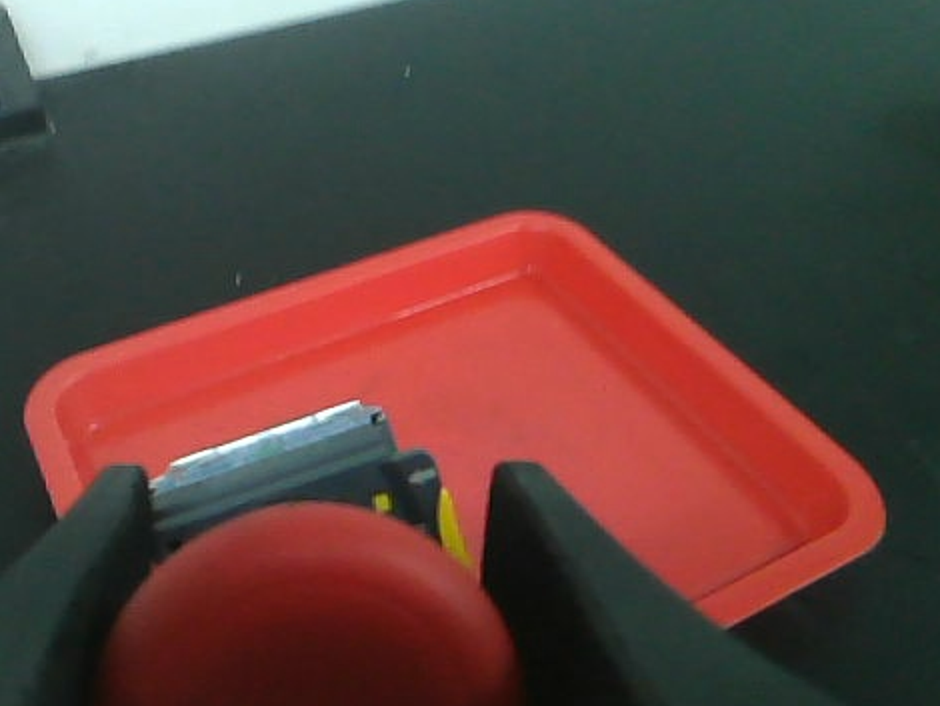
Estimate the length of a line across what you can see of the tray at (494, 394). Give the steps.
Actual size ~ 34.6 cm
Endpoints: (136, 335), (844, 453)
Size in pixels = sqrt((844 - 136)**2 + (453 - 335)**2) = 718 px
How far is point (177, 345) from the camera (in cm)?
51.5
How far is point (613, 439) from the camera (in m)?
0.50
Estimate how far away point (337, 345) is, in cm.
55.4
